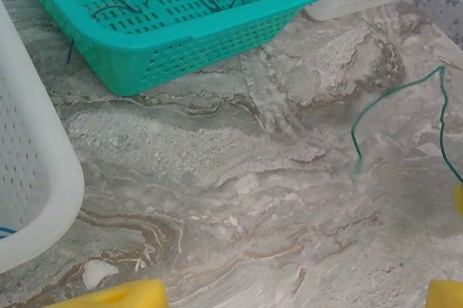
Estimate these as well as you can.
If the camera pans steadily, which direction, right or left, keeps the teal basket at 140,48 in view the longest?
left
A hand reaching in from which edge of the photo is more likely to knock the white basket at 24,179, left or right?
left
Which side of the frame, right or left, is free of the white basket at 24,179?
right
